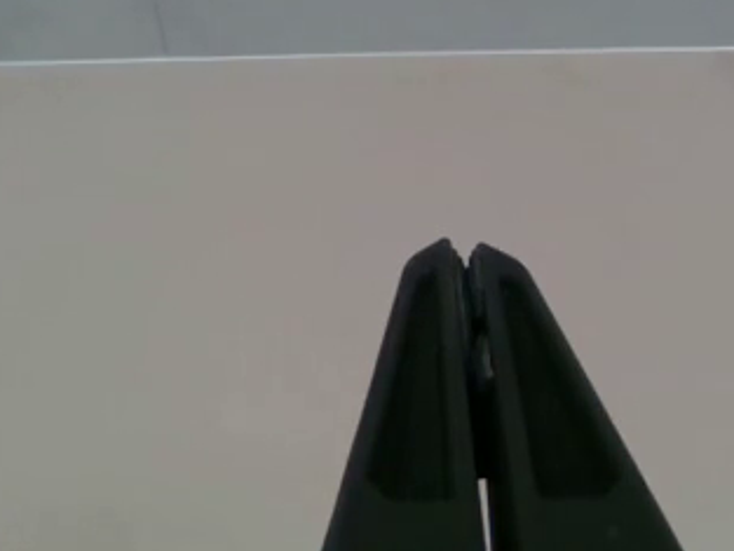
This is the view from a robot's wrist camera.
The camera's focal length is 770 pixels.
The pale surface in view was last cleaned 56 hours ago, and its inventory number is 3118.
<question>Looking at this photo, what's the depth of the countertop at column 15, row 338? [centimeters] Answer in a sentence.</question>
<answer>The depth at the countertop at column 15, row 338 is 41.5 cm.</answer>
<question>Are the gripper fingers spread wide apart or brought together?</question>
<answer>Brought together</answer>
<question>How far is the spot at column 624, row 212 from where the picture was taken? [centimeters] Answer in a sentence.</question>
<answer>The spot at column 624, row 212 has a depth from the camera of 46.6 cm.</answer>
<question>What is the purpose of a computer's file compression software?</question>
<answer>File compression software reduces the size of files so that they occupy less storage space and can be transferred more quickly.</answer>
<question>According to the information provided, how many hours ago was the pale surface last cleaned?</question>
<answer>The pale surface was last cleaned 56 hours ago.</answer>
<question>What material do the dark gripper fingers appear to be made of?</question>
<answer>The gripper fingers appear to be made of black plastic or a similar moulded material.</answer>
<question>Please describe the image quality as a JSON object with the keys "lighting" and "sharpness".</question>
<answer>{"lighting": "dim and even", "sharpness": "slightly soft"}</answer>
